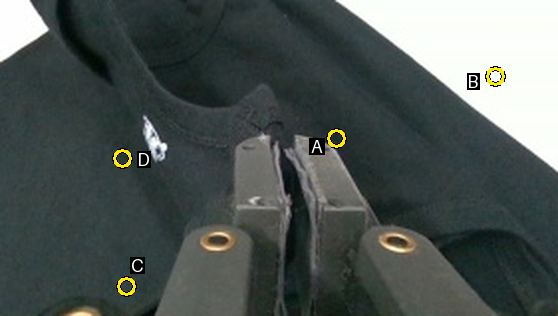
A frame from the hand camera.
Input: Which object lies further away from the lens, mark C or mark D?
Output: mark D
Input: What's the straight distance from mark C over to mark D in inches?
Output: 3.0 in
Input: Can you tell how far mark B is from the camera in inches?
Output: 10.2 in
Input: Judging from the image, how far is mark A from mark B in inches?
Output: 4.0 in
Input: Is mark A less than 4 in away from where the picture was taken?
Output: no
